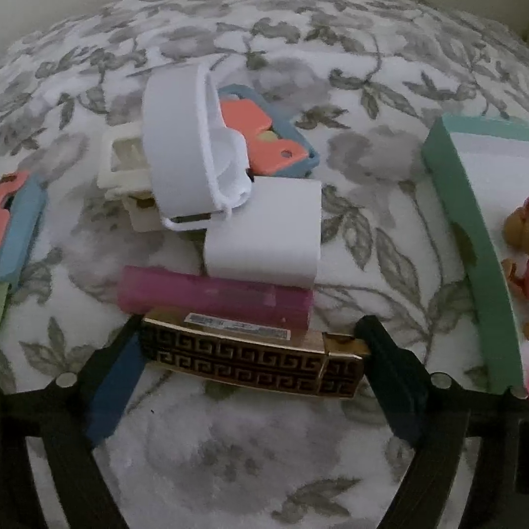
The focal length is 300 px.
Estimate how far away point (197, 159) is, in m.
0.083
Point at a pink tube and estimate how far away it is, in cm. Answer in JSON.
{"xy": [214, 295], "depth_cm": 11.8}
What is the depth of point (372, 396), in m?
0.104
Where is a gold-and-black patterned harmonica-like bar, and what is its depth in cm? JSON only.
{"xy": [251, 356], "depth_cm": 9.4}
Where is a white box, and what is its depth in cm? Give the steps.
Location: (264, 233)
Endpoints: (258, 281), (270, 177)
Size in the image = sqrt((270 - 258)**2 + (281 - 177)**2) = 105 px
Physical size ~ 4.2 cm
Distance = focal length * physical size / size in the image = 300 * 4.2 / 105 = 12.0 cm
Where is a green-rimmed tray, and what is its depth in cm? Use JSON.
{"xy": [477, 243], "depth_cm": 11.0}
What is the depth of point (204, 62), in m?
0.185
